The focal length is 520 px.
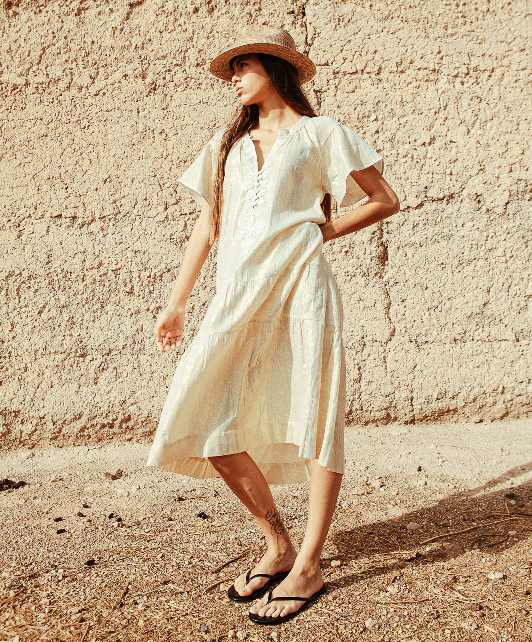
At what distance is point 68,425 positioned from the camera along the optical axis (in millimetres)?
3229

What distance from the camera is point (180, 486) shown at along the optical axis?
2.85m

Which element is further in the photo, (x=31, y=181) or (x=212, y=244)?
(x=31, y=181)

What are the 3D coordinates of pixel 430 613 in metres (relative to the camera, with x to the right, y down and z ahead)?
(0.52, 0.92, 1.64)

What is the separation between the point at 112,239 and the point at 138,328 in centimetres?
59

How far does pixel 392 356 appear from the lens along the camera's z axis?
3295 millimetres

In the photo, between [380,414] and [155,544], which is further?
[380,414]

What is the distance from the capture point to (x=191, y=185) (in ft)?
6.19

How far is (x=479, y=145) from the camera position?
3.31 metres

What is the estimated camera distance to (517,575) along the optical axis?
6.06 feet

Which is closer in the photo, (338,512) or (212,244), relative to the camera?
(212,244)

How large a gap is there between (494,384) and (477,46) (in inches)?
85.0

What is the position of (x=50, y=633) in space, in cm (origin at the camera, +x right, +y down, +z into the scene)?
(-66, 96, 159)

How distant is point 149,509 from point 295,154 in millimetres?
1834

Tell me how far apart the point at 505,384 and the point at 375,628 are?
217cm

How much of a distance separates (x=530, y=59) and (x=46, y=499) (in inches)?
153

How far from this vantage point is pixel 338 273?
3.32 m

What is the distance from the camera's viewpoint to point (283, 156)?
5.65 feet

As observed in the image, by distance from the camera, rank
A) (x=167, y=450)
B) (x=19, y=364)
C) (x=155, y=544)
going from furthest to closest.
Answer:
(x=19, y=364) > (x=155, y=544) > (x=167, y=450)

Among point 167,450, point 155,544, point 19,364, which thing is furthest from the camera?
point 19,364

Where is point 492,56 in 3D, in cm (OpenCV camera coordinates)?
(144, -169, 332)

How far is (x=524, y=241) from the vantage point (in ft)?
10.9

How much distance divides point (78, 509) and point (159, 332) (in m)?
1.27
